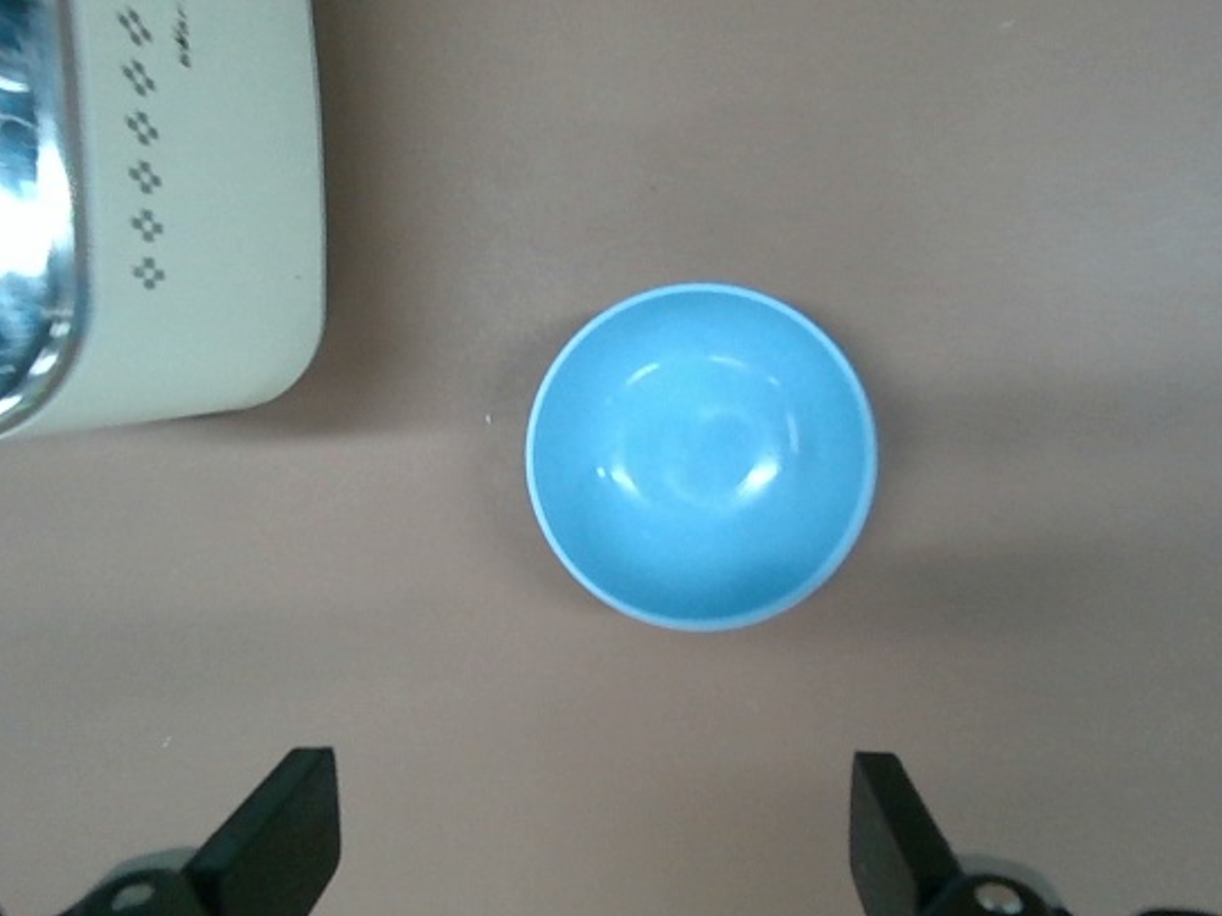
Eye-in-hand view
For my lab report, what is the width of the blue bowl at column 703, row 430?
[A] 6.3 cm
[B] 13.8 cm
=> B
